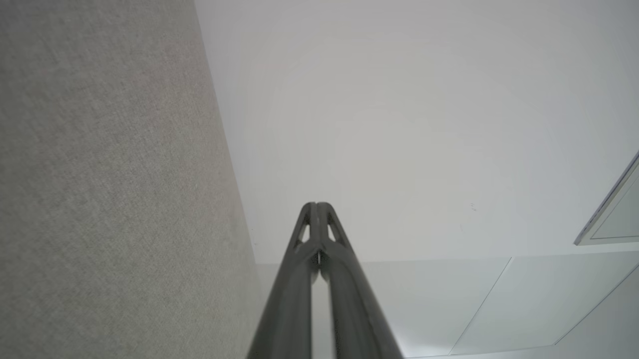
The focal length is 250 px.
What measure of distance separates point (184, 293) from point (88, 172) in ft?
0.541

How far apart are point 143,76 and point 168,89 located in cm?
3.5

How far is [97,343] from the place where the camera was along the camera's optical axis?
0.155 metres

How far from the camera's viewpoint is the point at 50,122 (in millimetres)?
130

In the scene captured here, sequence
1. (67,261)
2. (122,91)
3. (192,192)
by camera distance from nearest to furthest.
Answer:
(67,261)
(122,91)
(192,192)

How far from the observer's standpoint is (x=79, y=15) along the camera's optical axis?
14.7cm

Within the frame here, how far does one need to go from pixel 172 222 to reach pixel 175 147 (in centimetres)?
7.6

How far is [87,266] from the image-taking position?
15.0 centimetres

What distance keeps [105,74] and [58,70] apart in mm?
34

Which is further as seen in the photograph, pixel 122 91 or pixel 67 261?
pixel 122 91

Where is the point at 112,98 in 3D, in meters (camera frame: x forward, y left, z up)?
(0.173, 0.149, 0.053)

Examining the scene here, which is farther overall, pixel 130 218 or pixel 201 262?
pixel 201 262

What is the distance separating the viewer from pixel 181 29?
275mm

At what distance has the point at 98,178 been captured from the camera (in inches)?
6.28

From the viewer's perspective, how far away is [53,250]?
0.426 feet

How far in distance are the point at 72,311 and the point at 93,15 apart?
0.625ft

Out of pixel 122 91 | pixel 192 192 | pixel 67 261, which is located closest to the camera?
pixel 67 261

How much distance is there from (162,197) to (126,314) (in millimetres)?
97

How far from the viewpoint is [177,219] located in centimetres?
24.9

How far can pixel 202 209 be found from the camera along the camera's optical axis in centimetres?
30.5

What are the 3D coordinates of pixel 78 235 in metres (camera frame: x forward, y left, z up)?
(0.144, 0.147, -0.039)

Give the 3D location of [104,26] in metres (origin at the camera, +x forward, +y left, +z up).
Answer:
(0.166, 0.152, 0.103)
